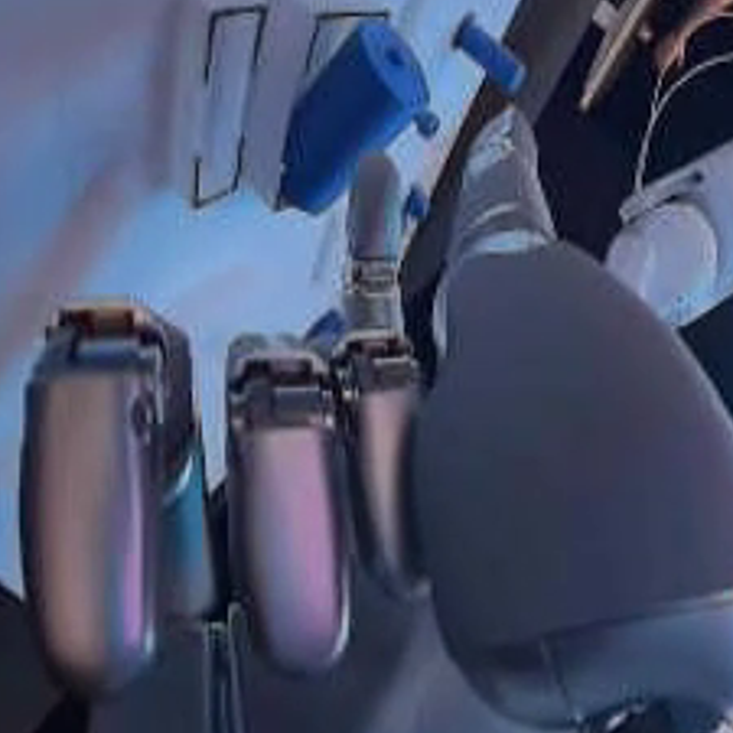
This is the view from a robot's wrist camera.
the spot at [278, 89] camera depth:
127 mm.
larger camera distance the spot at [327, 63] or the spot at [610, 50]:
The spot at [610, 50].
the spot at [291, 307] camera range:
283 mm.
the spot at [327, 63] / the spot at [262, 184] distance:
42 mm.
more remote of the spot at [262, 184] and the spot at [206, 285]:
The spot at [206, 285].
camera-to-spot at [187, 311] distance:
184 mm.
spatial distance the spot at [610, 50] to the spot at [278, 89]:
1685 mm.
